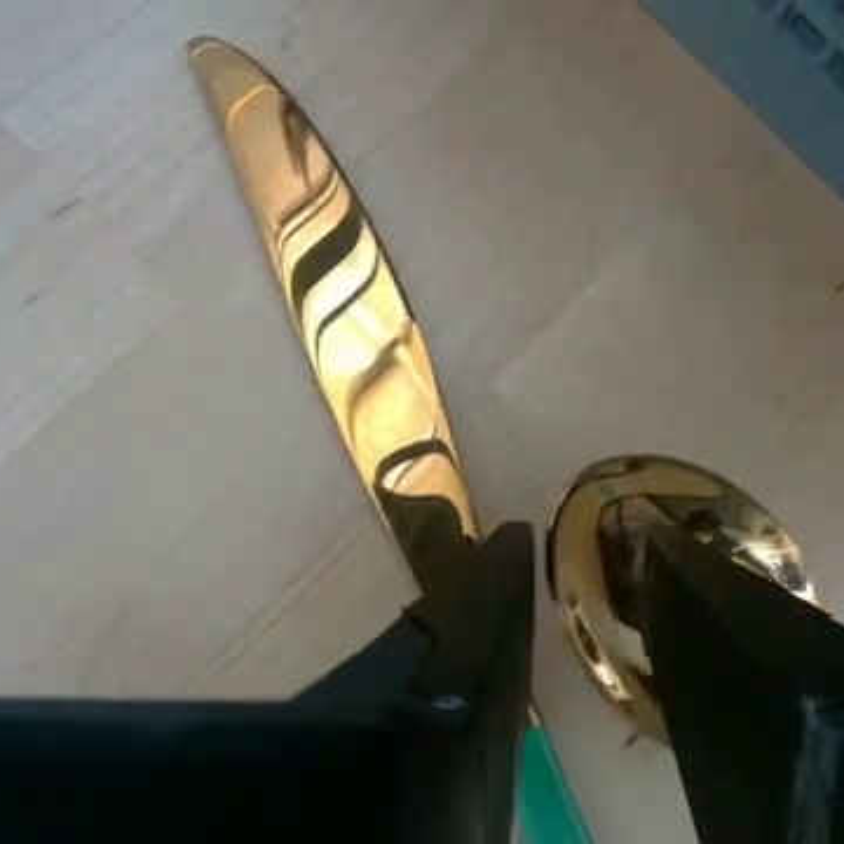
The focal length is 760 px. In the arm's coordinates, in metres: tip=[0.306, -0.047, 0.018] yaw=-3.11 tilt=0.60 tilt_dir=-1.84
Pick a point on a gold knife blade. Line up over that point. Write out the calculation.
Gold knife blade: pixel (324, 282)
Going straight down, the gripper lands at: (537, 567)
Gap right in the image ≈ -0.037 m
Gap up in the image ≈ 0.047 m
Image right, in the arm's axes = (cos(yaw), sin(yaw)) = (cos(-3.11), sin(-3.11)) = (-1.000, -0.032)
Image up, in the arm's axes = (-sin(yaw), cos(yaw)) = (0.032, -1.000)
Move = gap right · image right + gap up · image up = -0.037 · (-1.000, -0.032) + 0.047 · (0.032, -1.000) = (0.039, -0.046) m
New position = tip + move = (0.306, -0.047) + (0.039, -0.046) = (0.345, -0.093) m
Length of the move = √(0.039² + (-0.046)²) = 0.060 m
Lined up before the move (within 0.02 m)? 0.060 ≥ 0.02, so no
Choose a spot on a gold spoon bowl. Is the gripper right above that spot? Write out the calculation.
Gold spoon bowl: pixel (624, 521)
Going straight down, the gripper lands at: (537, 567)
Gap right in the image ≈ 0.014 m
Gap up in the image ≈ 0.008 m
Image right, in the arm's axes = (cos(yaw), sin(yaw)) = (cos(-3.11), sin(-3.11)) = (-1.000, -0.032)
Image up, in the arm's axes = (-sin(yaw), cos(yaw)) = (0.032, -1.000)
Move = gap right · image right + gap up · image up = 0.014 · (-1.000, -0.032) + 0.008 · (0.032, -1.000) = (-0.014, -0.008) m
New position = tip + move = (0.306, -0.047) + (-0.014, -0.008) = (0.292, -0.055) m
Length of the move = √((-0.014)² + (-0.008)²) = 0.016 m
Lined up (within 0.02 m)? 0.016 < 0.02, so yes
